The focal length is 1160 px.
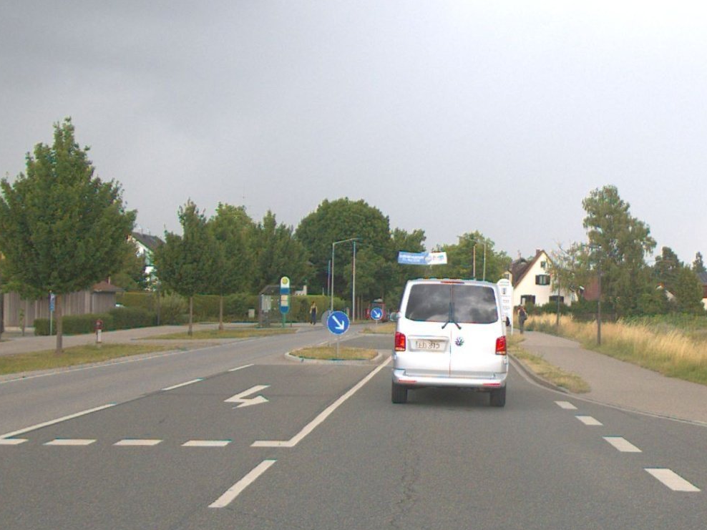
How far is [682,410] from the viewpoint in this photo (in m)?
18.5

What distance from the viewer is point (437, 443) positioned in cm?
1300

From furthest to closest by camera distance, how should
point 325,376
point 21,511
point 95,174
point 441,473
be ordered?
point 95,174 > point 325,376 > point 441,473 > point 21,511

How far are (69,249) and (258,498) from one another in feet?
101

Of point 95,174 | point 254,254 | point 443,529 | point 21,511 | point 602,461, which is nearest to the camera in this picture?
point 443,529

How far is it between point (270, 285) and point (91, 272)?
3751 cm

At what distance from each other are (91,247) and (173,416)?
2369 centimetres

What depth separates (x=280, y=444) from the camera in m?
12.8

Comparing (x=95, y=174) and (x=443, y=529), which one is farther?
(x=95, y=174)

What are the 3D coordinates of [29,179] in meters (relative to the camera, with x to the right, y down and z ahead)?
(-10.89, -2.73, 40.54)

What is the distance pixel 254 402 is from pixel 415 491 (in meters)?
8.93

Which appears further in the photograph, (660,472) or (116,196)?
(116,196)

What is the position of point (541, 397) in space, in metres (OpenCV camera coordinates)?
(3.38, 2.28, 20.60)

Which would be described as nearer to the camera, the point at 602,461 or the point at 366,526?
the point at 366,526

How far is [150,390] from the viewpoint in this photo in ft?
69.4

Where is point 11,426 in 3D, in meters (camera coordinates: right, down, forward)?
(-4.27, 1.94, 14.96)

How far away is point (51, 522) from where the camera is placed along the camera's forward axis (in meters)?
8.29

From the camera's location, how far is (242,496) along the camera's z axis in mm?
9351

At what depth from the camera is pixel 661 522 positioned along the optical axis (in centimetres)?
804

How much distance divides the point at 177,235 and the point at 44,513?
50.3 meters

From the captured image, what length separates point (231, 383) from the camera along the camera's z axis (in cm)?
2298

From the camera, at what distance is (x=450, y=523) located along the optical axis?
26.6 feet

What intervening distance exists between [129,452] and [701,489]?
5881 millimetres
